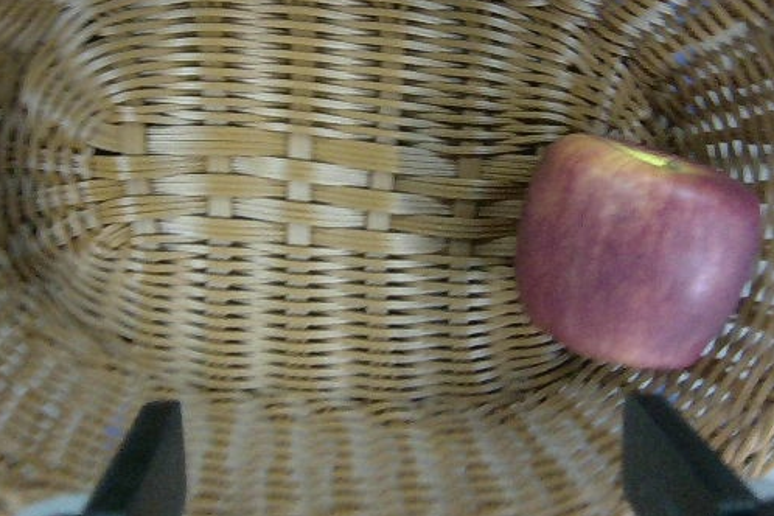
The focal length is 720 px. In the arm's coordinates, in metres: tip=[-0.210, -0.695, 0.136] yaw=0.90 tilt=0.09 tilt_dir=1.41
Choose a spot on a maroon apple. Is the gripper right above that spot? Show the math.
Maroon apple: pixel (641, 238)
Where the gripper would land: (351, 279)
Offset right in the image ≈ 0.083 m
Offset up in the image ≈ 0.026 m
Image right, in the arm's axes = (cos(yaw), sin(yaw)) = (cos(0.90), sin(0.90)) = (0.622, 0.783)
Image up, in the arm's axes = (-sin(yaw), cos(yaw)) = (-0.783, 0.622)
Move = offset right × image right + offset up × image up = 0.083 × (0.622, 0.783) + 0.026 × (-0.783, 0.622) = (0.031, 0.081) m
Goal = tip + move = (-0.210, -0.695) + (0.031, 0.081) = (-0.179, -0.614) m
Distance to move = √(0.031² + 0.081²) = 0.087 m
Lined up (within 0.02 m)? 0.087 ≥ 0.02, so no
